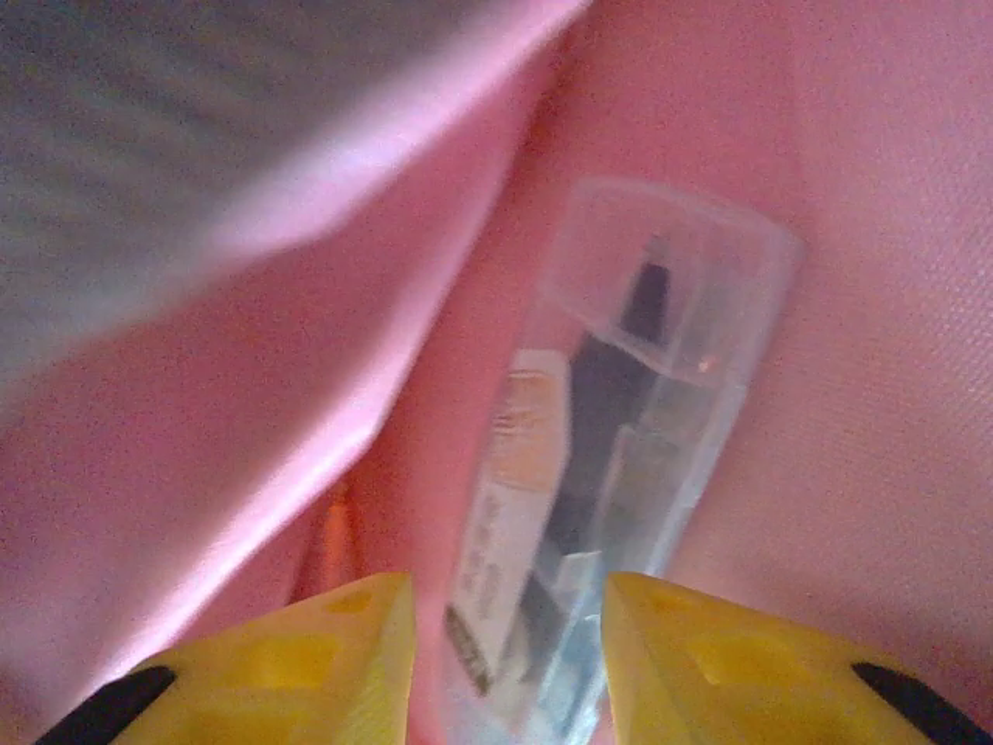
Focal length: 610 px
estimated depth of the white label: 117 millimetres
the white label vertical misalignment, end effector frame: 7 millimetres up
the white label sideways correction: 4 millimetres right
